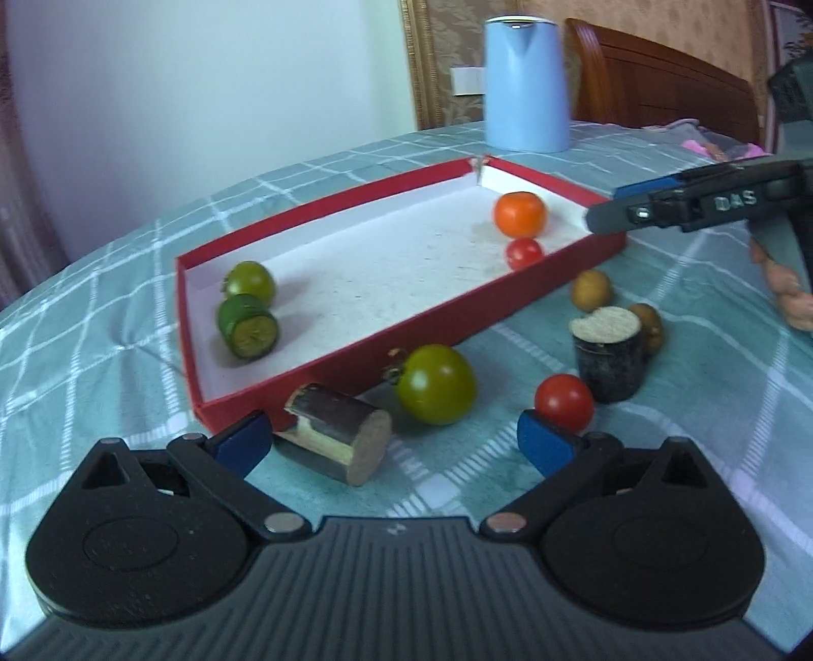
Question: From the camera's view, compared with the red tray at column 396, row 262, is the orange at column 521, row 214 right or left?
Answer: Right.

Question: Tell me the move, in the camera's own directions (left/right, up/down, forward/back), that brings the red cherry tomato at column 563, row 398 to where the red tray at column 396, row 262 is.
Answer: 2.5 inches left, 2.9 inches up, 5.5 inches forward.

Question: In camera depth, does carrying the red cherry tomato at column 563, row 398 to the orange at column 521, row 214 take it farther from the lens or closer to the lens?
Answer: Farther.

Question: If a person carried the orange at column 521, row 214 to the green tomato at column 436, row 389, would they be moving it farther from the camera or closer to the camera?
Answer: Closer.

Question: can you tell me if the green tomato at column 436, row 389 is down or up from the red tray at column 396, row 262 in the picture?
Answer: Down.

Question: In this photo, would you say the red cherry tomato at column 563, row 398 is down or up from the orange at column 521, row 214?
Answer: Down.

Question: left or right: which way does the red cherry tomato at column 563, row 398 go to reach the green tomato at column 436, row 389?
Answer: Left.

